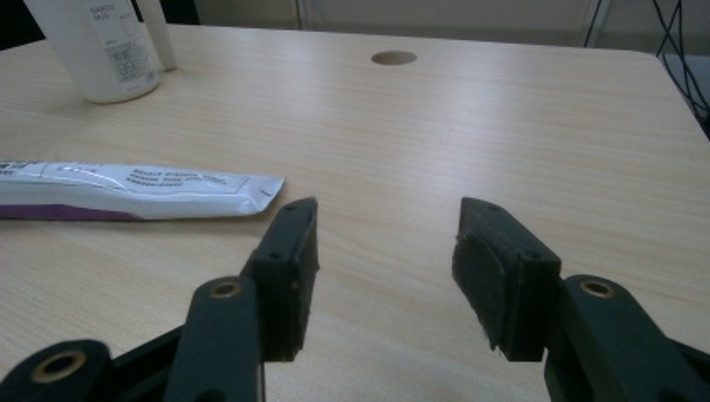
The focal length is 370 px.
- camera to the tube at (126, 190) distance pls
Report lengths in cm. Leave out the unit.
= 18.9
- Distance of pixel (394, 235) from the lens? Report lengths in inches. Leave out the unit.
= 7.2
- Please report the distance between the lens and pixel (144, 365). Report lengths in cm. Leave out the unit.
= 6.2
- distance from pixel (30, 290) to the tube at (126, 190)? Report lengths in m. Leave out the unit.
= 0.061
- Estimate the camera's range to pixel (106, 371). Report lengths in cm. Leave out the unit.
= 5.4
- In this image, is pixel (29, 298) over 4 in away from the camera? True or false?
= true
